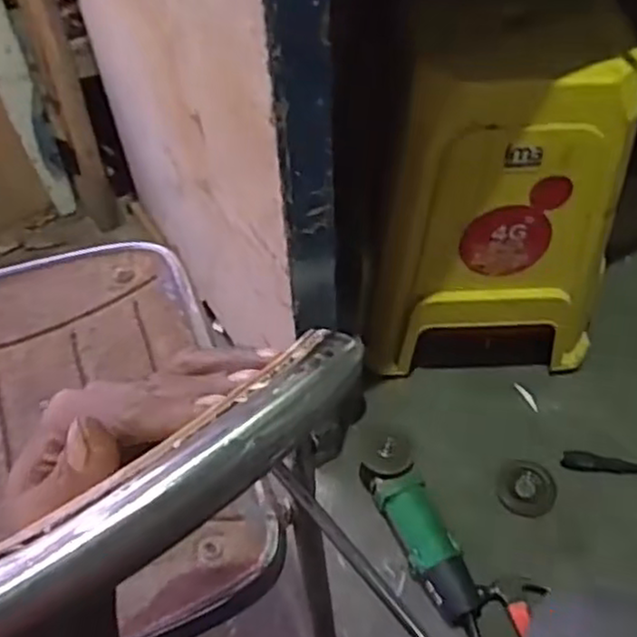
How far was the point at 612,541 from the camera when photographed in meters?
0.938

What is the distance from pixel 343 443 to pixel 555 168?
1.548 feet

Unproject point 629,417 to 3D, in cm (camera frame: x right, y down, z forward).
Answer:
(46.5, 14.8, 105.8)

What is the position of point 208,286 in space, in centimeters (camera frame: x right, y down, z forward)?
(-16.6, -4.7, 109.7)

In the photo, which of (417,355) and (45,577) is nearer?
(45,577)

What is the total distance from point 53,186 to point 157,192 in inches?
16.26

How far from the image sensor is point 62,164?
56.10 inches

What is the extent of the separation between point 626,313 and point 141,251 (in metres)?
0.803

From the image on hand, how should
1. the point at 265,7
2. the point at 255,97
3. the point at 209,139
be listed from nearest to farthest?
the point at 265,7 → the point at 255,97 → the point at 209,139

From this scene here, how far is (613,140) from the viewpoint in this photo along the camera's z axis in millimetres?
828

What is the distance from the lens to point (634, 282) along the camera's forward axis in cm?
118.9

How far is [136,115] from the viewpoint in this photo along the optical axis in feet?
3.458

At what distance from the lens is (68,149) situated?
4.518 feet

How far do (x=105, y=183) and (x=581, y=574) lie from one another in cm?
104.5

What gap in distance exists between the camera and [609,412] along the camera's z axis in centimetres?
106.2

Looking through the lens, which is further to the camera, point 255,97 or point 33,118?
point 33,118

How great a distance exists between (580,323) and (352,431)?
379 millimetres

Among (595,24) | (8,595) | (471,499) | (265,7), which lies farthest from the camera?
(471,499)

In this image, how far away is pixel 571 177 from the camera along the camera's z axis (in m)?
0.861

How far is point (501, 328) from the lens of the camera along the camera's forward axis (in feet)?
3.399

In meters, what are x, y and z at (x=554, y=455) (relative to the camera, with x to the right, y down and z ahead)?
(0.338, 0.195, 1.009)

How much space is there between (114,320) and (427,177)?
1.349ft

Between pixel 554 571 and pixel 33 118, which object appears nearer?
pixel 554 571
